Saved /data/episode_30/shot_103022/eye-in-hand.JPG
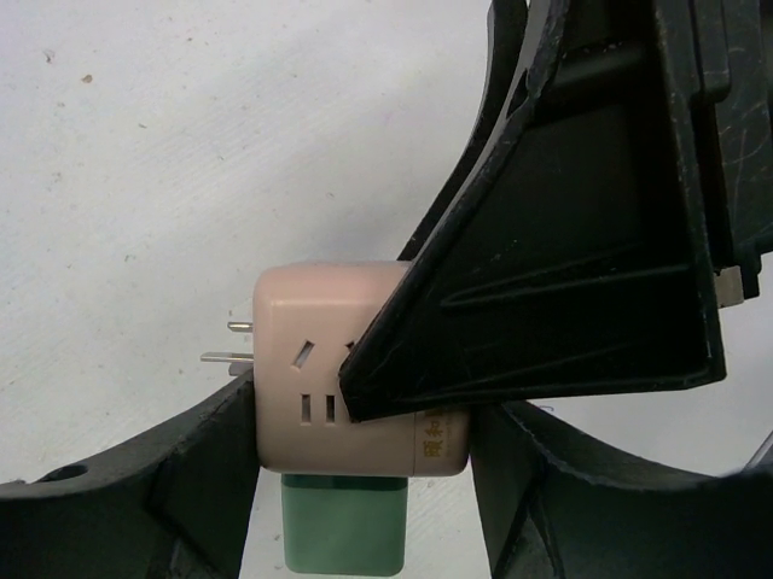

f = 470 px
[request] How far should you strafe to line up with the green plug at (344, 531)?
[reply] Left by 0.8 cm
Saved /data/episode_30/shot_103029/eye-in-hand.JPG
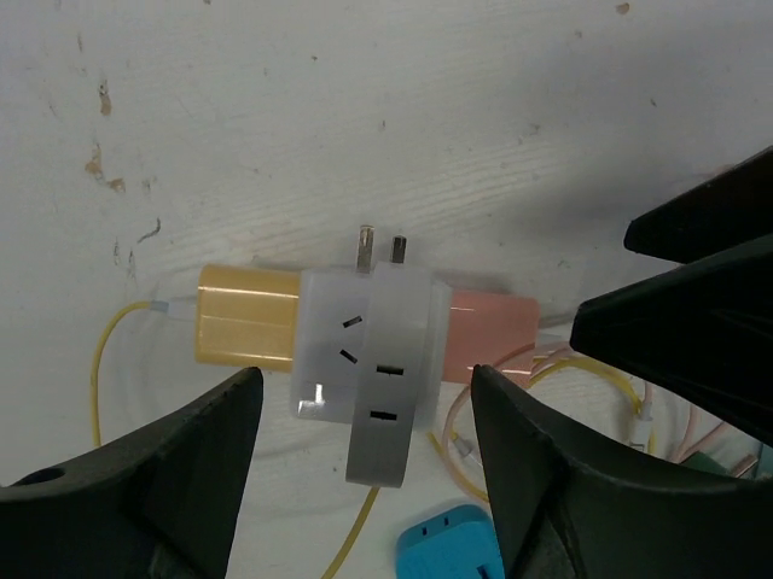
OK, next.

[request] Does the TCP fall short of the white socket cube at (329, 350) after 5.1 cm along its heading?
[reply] No
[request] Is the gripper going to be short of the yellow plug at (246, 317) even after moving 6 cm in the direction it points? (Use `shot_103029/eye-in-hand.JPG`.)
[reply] No
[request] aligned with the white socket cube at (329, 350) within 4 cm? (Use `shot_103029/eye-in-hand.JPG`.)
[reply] Yes
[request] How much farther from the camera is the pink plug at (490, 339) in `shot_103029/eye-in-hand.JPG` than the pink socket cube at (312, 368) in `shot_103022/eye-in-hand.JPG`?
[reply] 8.5 cm
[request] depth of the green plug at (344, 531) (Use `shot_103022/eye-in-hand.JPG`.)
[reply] About 14.7 cm
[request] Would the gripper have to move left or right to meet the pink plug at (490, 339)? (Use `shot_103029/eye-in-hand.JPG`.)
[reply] Right
